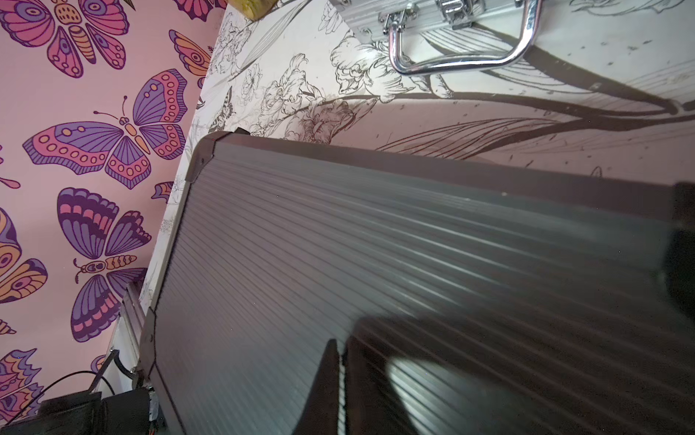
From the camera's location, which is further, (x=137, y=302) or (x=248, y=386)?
(x=137, y=302)

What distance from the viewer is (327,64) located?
11.22 inches

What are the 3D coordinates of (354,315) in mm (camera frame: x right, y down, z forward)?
(3, 38, 104)

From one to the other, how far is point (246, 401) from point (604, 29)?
0.913 ft

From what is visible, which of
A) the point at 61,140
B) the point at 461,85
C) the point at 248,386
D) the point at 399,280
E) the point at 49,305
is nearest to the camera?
the point at 399,280

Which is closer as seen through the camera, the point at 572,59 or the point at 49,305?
the point at 572,59

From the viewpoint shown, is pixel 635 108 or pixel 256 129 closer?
pixel 635 108

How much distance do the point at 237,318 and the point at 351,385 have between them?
0.10 metres

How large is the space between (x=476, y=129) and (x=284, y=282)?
0.526 feet

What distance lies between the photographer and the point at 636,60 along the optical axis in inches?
5.33

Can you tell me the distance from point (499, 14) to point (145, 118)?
651mm

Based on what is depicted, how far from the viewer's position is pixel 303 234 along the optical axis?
128 millimetres

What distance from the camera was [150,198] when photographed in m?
0.57

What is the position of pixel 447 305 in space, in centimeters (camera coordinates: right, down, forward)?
(3.4, 2.8, 8.7)

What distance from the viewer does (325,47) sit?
0.959 ft

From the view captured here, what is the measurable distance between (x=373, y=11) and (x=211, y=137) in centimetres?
17.1

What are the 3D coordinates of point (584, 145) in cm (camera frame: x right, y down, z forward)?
(13.3, -3.8, 14.2)

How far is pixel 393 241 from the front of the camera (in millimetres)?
102

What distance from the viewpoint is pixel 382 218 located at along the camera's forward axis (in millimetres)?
106

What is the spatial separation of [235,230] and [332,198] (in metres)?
0.08

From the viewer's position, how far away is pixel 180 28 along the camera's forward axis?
526mm

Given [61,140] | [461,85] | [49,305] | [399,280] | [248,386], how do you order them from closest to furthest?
[399,280]
[248,386]
[461,85]
[61,140]
[49,305]

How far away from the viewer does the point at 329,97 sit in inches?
10.77
